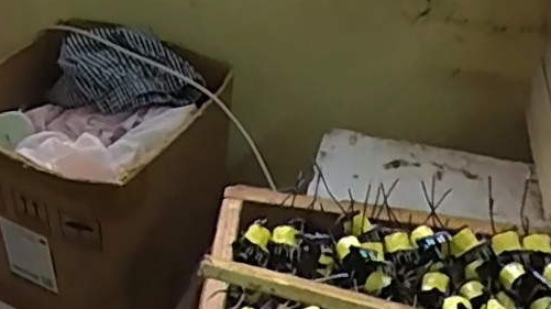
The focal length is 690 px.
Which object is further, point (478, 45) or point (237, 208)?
point (478, 45)

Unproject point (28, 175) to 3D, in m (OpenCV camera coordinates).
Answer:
(-0.217, 0.019, 0.595)

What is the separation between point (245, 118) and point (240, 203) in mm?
285

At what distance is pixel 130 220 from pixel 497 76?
390 mm

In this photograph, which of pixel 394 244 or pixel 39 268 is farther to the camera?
pixel 39 268

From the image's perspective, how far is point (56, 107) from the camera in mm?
732

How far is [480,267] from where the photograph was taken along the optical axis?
0.477 metres

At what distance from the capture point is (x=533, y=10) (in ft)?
2.181

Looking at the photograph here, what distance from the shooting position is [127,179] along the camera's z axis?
1.871ft

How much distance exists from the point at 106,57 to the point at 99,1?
10.27 inches

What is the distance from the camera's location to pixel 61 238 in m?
0.613

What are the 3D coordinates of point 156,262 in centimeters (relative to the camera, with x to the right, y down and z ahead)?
(-10.7, 9.7, 62.2)

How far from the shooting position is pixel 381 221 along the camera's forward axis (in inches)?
20.12

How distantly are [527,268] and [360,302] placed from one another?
0.133 meters

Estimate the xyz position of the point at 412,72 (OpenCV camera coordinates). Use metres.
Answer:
(0.141, -0.086, 0.731)

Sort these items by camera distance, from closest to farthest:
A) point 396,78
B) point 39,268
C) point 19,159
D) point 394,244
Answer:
1. point 394,244
2. point 19,159
3. point 39,268
4. point 396,78

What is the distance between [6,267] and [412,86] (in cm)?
47.0

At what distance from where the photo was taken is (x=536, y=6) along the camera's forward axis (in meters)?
0.662

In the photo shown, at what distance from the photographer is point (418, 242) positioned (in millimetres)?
479

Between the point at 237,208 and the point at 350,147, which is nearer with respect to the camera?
the point at 237,208

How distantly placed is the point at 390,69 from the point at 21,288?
17.85 inches

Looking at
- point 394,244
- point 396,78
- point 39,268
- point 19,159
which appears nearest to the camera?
point 394,244

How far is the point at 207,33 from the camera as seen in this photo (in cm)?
103.4
